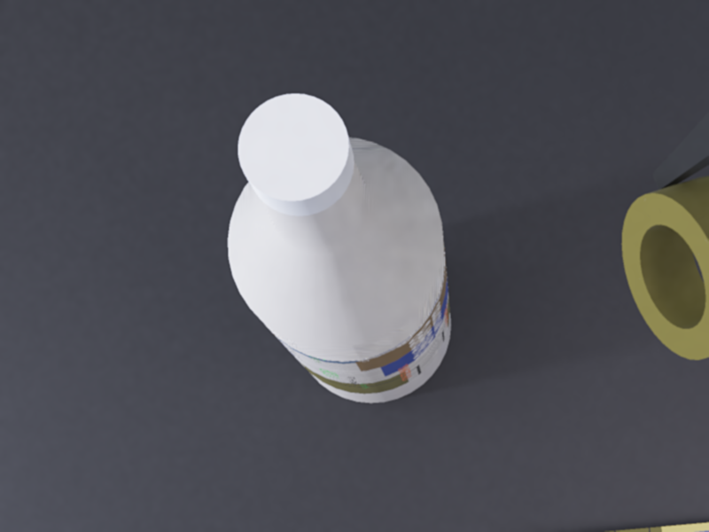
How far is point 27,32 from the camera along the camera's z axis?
2.325 ft

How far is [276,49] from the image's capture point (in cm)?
69.5

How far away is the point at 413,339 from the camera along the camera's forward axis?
0.52m

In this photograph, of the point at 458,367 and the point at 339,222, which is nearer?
the point at 339,222

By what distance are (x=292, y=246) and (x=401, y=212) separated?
0.141 ft

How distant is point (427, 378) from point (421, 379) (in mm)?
16

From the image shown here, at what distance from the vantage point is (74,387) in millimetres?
669

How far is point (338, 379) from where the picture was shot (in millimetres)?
573

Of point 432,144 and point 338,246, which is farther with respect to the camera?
point 432,144

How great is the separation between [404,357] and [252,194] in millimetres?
115

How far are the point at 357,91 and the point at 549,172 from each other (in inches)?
4.11

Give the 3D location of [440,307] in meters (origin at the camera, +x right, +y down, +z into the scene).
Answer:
(0.033, 0.016, 0.533)

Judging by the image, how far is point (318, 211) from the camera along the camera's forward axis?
15.00 inches

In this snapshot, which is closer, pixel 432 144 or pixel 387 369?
pixel 387 369

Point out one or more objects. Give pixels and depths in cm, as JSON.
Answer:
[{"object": "bottle", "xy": [339, 252], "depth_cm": 42.9}]

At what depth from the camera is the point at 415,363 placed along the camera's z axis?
0.58 meters

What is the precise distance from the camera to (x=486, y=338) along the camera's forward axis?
0.66 metres

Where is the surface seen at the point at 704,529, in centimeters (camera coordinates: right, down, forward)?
(15.7, 11.8, 61.4)
